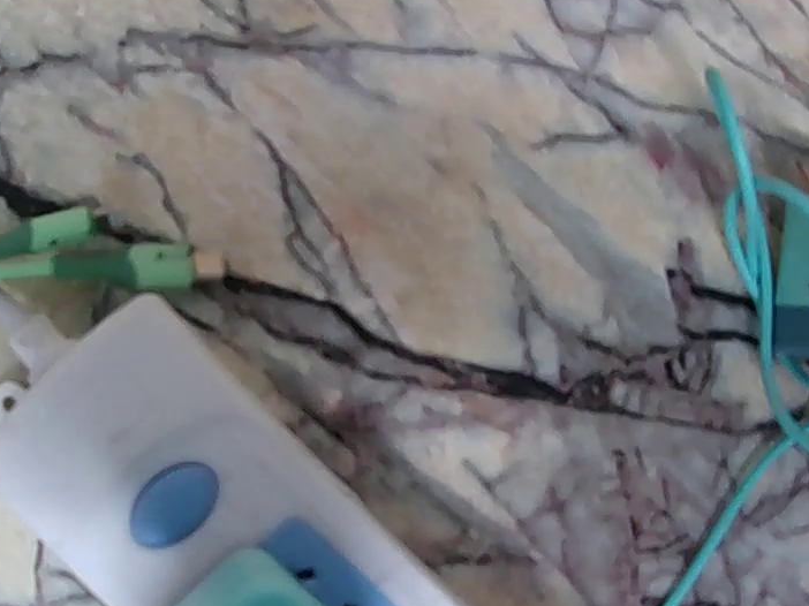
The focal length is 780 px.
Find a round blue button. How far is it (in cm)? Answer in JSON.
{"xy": [174, 502], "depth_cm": 14.1}
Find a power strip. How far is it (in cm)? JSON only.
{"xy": [134, 457], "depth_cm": 14.0}
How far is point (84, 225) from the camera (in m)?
0.166
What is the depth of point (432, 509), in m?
0.181
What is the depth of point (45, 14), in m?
0.172
